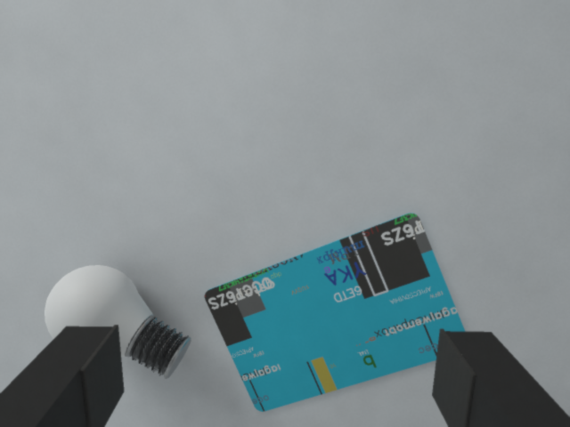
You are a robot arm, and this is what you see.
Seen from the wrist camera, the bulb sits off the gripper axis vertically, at 0.6 centimetres up.
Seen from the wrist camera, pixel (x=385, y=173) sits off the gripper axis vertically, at 5.0 centimetres up.
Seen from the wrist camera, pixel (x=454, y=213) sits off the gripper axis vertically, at 3.7 centimetres up.
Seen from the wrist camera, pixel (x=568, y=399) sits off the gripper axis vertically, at 2.7 centimetres down.
